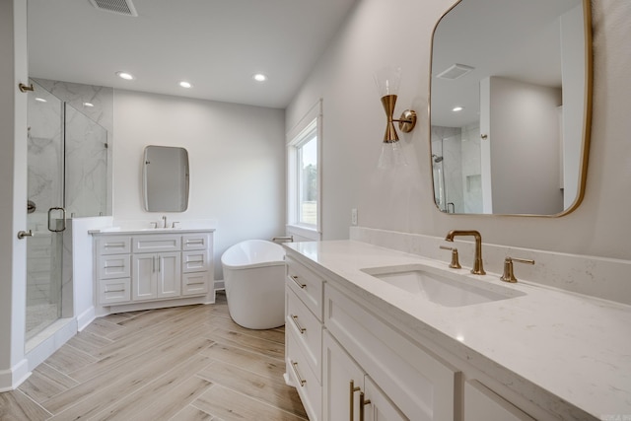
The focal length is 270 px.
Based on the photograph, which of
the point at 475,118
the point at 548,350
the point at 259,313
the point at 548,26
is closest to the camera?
the point at 548,350

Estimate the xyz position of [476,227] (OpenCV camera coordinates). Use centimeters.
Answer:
(63, 6, 103)

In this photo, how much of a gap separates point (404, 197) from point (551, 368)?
1106mm

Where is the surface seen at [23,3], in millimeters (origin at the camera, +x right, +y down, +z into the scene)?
(-1908, -1351, 1735)

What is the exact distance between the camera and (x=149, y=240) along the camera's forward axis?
2973 millimetres

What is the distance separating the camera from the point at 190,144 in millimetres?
3615

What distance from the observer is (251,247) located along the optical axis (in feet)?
11.9

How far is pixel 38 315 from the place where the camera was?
2.21m

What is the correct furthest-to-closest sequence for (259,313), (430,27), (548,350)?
(259,313), (430,27), (548,350)

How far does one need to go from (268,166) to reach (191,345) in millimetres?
2538

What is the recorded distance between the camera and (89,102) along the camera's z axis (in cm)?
318

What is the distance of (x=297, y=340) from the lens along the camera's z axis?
4.71ft

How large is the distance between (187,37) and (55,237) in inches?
83.4

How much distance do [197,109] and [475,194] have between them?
145 inches

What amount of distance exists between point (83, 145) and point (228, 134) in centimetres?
160

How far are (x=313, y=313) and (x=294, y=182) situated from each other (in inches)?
111

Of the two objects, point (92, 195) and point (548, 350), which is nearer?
point (548, 350)

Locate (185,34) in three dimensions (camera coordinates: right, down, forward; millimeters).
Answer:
(-1117, -1520, 2291)

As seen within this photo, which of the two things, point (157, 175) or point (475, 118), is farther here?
point (157, 175)

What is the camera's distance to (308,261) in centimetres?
123

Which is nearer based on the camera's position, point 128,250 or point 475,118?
point 475,118

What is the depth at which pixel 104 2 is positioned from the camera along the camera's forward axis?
1899 millimetres

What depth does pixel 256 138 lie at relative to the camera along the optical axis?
3.92 meters
